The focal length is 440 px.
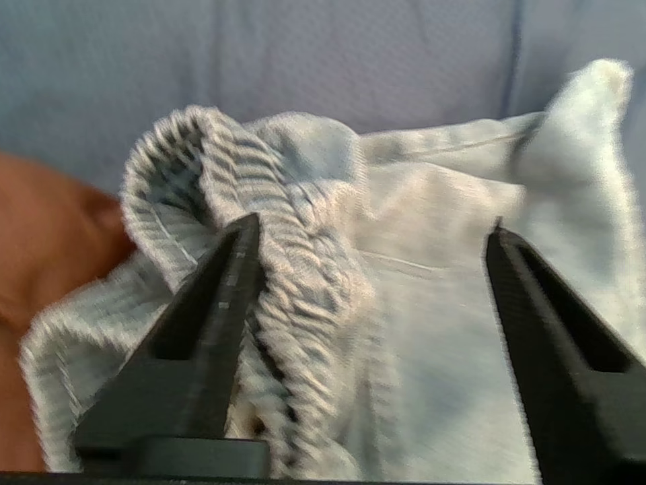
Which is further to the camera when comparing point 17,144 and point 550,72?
point 550,72

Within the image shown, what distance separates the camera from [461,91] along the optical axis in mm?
301

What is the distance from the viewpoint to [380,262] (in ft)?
0.816

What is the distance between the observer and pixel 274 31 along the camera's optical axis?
230 mm

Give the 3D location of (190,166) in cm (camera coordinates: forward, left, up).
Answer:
(16.1, 4.8, 2.8)

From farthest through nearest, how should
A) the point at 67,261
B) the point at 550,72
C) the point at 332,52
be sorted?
the point at 550,72 > the point at 332,52 > the point at 67,261

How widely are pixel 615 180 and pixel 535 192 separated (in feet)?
0.147

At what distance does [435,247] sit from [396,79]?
108 mm

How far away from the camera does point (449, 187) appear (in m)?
0.249

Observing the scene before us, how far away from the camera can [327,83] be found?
0.247 m

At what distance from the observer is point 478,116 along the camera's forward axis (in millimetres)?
309

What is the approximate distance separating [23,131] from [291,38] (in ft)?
0.437

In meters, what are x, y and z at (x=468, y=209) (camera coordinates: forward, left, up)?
(0.255, -0.085, 0.020)

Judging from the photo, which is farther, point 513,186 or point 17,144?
point 513,186

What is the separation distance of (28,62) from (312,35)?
5.32 inches

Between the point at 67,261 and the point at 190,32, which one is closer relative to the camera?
the point at 67,261

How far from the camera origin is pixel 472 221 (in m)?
0.259

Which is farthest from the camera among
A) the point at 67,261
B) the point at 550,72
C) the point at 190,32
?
the point at 550,72

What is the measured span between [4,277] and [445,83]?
26.7 cm

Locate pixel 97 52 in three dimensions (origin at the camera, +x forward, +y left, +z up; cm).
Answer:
(18.8, 9.5, 8.0)

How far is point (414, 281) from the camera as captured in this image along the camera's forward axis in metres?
0.253

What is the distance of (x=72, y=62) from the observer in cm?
18.4

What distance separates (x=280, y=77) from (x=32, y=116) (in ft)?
0.374
